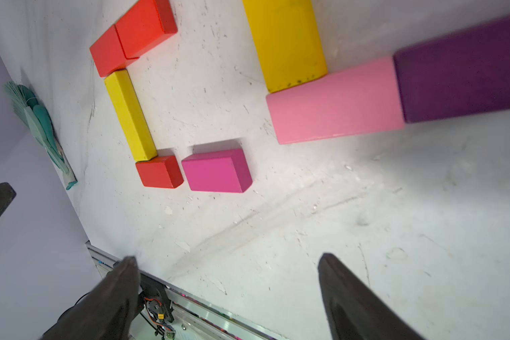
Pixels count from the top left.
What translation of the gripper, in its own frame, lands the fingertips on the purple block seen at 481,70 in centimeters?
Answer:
Estimate: 8.7 centimeters right, 7.3 centimeters up and 1.7 centimeters forward.
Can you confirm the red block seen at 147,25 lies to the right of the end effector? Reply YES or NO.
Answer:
NO.
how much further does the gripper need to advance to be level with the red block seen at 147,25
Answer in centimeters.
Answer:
Roughly 12.7 centimeters.
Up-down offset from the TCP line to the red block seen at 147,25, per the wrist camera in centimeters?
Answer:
Move 8.4 centimeters up.
